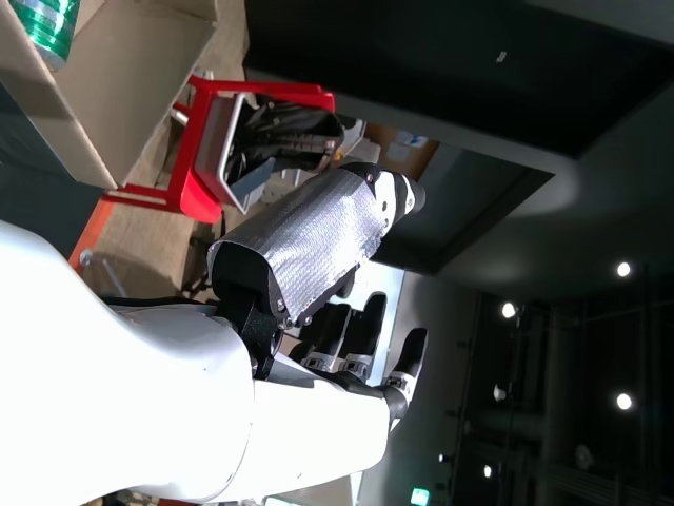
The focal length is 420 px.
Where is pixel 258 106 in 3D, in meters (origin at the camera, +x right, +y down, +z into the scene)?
(-0.272, -0.502, 1.389)

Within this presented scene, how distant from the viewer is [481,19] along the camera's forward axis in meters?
2.349

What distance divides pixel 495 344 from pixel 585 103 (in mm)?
3555

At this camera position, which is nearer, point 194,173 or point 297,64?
point 194,173

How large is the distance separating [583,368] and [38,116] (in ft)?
16.959

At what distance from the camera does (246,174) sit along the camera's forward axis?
1.461 metres

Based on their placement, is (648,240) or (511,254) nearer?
(648,240)

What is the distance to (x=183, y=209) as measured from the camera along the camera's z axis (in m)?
1.294

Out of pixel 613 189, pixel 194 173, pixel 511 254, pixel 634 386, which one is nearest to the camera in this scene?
pixel 194 173

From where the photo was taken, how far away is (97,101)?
0.972 ft

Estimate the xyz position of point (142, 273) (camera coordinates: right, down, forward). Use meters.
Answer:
(-1.028, 0.091, 2.156)

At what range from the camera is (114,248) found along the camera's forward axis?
182.8 cm

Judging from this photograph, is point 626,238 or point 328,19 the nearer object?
point 328,19

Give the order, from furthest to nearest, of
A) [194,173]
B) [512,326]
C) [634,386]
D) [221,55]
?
1. [512,326]
2. [634,386]
3. [221,55]
4. [194,173]

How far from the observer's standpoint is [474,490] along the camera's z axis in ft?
16.941

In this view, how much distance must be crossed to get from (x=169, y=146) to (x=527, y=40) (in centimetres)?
210.9

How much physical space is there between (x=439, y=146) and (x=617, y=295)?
241.3 centimetres

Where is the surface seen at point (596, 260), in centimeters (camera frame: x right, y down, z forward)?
(249.9, 4.7, 398.3)

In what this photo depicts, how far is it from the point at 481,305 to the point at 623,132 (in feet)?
10.725

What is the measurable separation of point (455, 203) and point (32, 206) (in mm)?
4403

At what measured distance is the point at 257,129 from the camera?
1.353 meters

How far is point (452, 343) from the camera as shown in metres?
5.419

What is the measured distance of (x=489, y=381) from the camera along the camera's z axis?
17.541 feet
